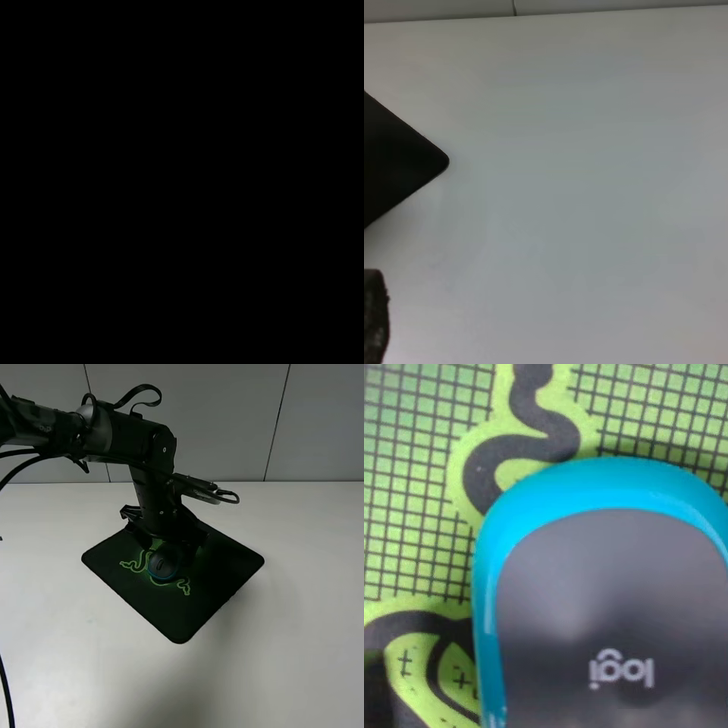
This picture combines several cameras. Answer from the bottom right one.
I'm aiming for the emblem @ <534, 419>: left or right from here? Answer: Left.
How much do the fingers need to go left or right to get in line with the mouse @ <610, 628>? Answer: 0.2 cm right.
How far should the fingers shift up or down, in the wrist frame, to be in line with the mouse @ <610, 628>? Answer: 2.5 cm up.
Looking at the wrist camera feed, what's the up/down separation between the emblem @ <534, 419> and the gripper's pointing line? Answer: 5.3 cm up.
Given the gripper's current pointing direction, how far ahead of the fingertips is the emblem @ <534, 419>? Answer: Approximately 2.1 cm.
